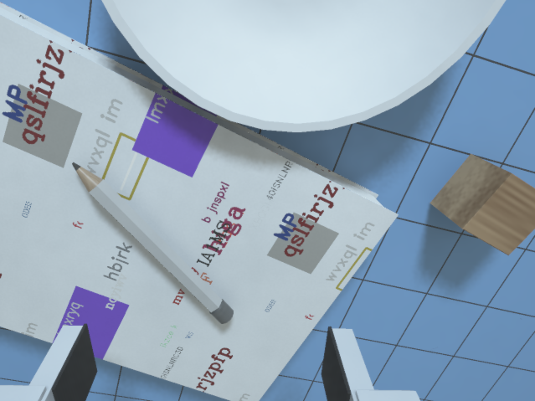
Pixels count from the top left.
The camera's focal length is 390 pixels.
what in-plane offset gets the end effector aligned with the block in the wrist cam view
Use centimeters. 11.1cm right / 4.1cm up
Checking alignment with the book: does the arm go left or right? left
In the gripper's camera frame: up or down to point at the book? up
